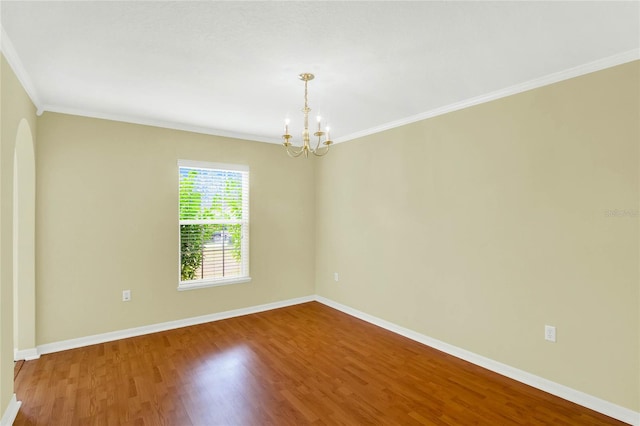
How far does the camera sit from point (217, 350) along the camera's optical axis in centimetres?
351

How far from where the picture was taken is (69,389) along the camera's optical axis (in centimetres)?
272

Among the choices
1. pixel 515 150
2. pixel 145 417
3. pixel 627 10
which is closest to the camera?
pixel 627 10

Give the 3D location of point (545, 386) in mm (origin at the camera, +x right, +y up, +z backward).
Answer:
(1859, -1430, -2686)

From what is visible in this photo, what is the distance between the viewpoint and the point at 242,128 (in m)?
4.36

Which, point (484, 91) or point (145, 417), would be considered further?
point (484, 91)

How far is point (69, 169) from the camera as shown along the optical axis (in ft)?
11.6

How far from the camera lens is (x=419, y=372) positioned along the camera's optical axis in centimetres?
301

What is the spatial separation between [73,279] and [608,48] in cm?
520

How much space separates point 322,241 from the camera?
210 inches

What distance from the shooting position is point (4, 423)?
2.13m

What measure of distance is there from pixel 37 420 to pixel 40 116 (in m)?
2.87

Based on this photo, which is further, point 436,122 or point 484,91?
point 436,122

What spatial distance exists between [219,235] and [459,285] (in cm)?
317

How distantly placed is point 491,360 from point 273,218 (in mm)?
3311

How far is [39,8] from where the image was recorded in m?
1.81

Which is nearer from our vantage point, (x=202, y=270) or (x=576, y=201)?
(x=576, y=201)

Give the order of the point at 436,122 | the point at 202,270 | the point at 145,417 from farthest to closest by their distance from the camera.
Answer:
the point at 202,270
the point at 436,122
the point at 145,417

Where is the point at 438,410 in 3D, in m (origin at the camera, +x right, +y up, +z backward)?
(0.88, -1.47, -2.43)

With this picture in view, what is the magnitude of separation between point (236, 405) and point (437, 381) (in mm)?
1702

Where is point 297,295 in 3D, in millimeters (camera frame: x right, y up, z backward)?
(-364, -1334, -5270)

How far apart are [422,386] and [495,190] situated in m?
1.88

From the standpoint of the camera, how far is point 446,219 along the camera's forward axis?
3471 millimetres
